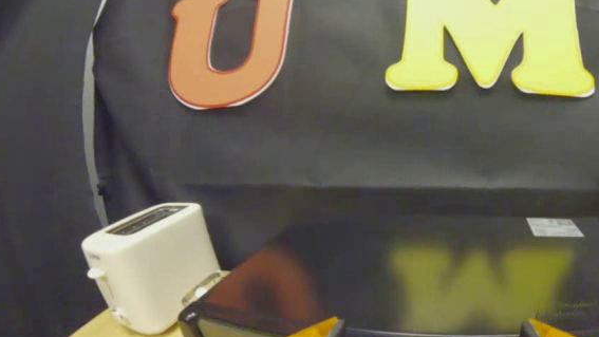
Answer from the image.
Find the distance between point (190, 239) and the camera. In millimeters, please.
Approx. 537 mm.
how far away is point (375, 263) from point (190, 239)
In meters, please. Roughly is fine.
Approx. 0.39 m.
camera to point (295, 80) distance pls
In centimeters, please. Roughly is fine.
Approx. 57 cm.
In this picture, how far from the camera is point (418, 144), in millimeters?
Approx. 492 mm.
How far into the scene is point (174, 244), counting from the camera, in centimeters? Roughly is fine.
Approx. 50 cm.
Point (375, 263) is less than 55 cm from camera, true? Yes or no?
Yes.
